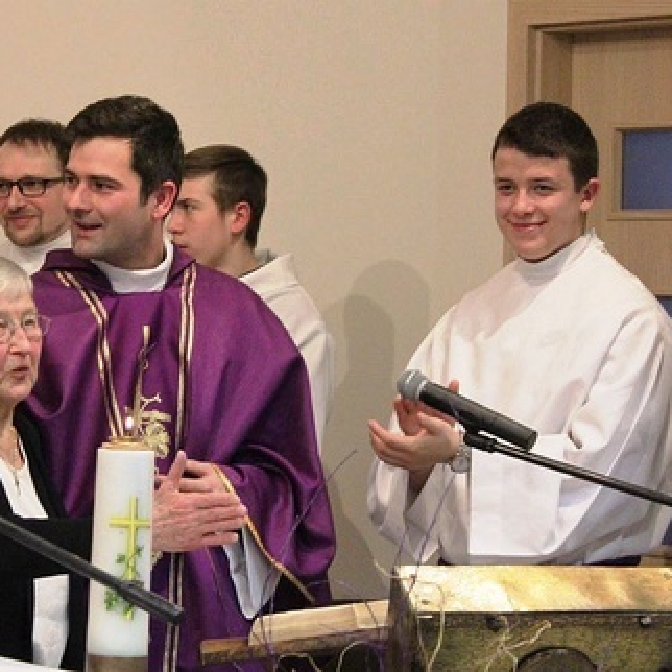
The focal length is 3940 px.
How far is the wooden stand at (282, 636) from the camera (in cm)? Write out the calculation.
Edges: (200, 647), (387, 620)
Physical span ≈ 31.0 cm
Apparent span = √((387 - 200)² + (647 - 620)²) = 189 px
Distance = focal length × physical span / apparent span = 3940 × 31.0 / 189 = 646.2 cm
